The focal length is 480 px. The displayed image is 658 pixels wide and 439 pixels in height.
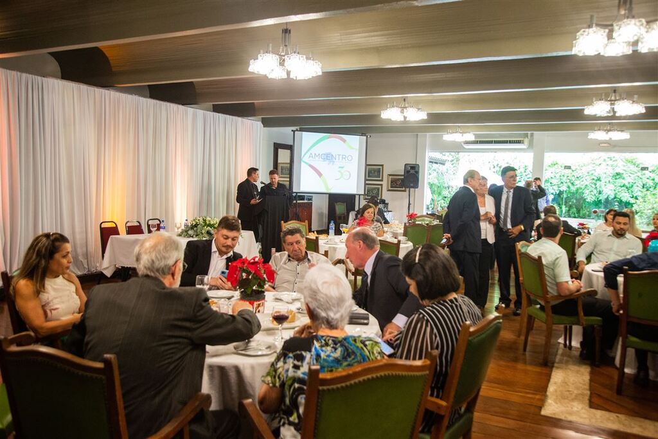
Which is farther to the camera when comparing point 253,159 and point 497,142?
point 497,142

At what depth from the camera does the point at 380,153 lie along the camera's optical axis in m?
14.7

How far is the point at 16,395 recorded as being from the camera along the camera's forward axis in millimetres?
1683

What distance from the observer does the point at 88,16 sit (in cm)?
495

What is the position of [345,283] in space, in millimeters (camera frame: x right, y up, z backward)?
(65, -253, -1896)

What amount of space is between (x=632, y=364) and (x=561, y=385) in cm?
76

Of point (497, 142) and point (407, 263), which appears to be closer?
point (407, 263)

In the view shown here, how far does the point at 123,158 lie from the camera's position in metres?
7.97

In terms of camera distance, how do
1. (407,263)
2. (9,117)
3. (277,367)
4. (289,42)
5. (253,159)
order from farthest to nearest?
(253,159), (9,117), (289,42), (407,263), (277,367)

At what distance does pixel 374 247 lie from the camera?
3240 millimetres

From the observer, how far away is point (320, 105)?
10227mm

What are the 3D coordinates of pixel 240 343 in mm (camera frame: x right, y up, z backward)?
(-419, -583, -2260)

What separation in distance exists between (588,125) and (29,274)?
1182 centimetres

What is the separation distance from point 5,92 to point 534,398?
6847 millimetres

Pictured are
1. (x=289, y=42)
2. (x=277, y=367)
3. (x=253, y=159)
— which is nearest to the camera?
(x=277, y=367)

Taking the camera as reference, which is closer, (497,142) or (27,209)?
(27,209)

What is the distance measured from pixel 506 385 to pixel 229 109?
8.65 metres

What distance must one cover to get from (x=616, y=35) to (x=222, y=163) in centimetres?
826

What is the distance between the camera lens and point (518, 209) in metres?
6.09

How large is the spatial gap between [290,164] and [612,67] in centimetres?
717

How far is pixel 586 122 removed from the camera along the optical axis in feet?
34.2

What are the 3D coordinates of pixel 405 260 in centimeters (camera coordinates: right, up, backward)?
(37, -20, -234)

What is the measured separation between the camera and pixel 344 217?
562 inches
